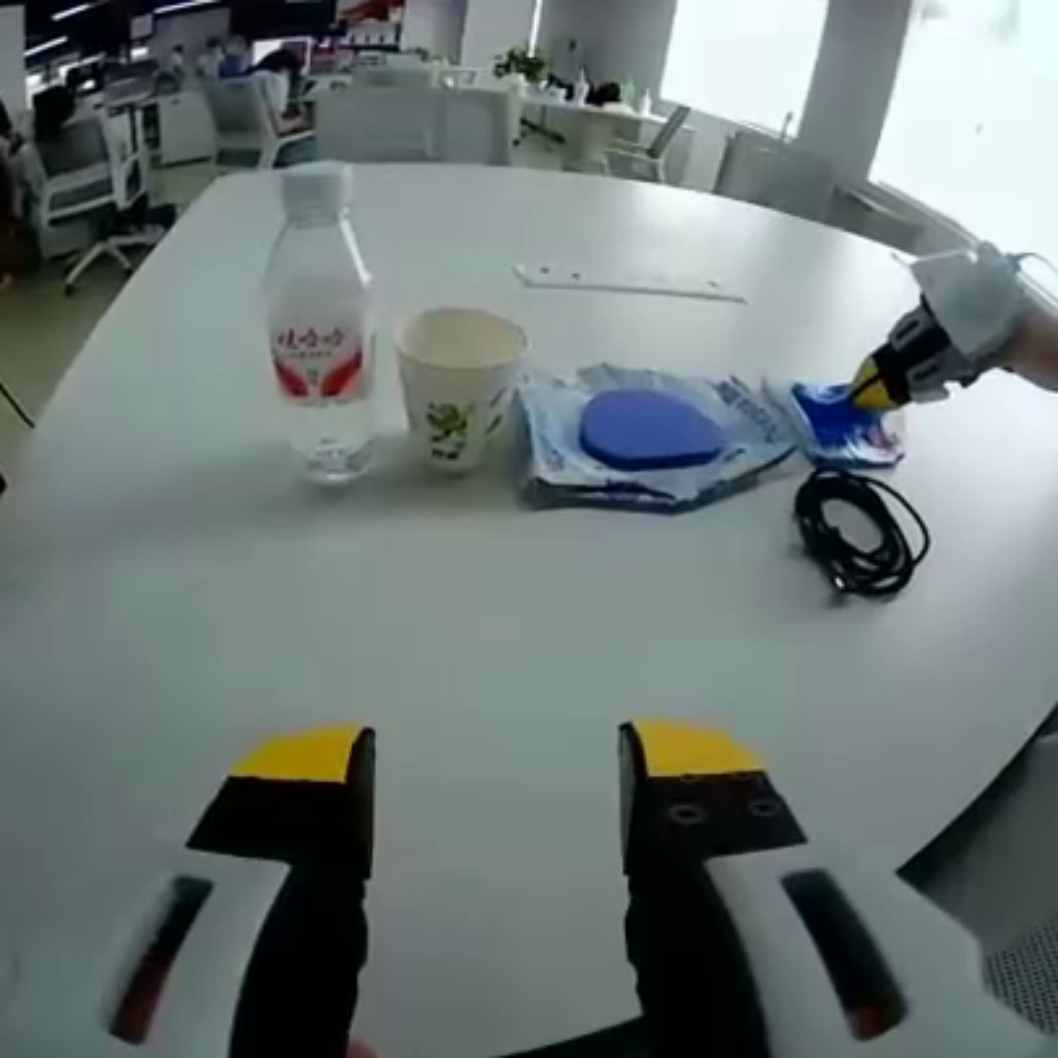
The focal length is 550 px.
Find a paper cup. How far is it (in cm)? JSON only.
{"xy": [472, 389], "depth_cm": 28.4}
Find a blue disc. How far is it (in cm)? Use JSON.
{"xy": [634, 428], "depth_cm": 36.4}
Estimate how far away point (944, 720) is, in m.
0.227
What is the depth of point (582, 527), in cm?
31.1
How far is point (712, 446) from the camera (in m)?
0.361
